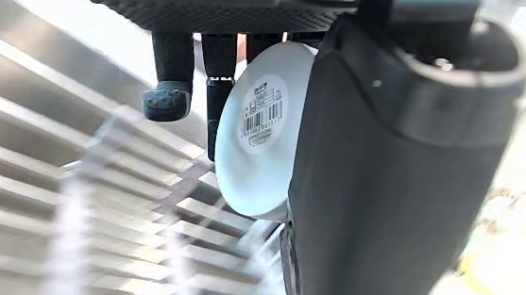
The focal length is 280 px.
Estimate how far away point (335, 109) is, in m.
0.052
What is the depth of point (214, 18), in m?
0.076
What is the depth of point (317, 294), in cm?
6.6
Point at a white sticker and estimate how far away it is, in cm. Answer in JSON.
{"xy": [265, 100], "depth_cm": 9.6}
